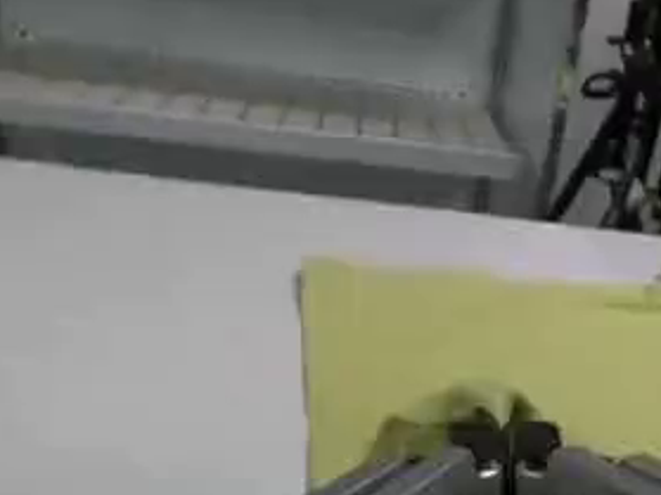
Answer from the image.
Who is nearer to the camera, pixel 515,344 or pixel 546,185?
Pixel 515,344
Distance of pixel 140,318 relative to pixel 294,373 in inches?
4.0 inches
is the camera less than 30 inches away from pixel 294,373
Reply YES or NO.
YES
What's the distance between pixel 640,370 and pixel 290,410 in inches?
8.6 inches
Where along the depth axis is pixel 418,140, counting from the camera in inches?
46.2 inches
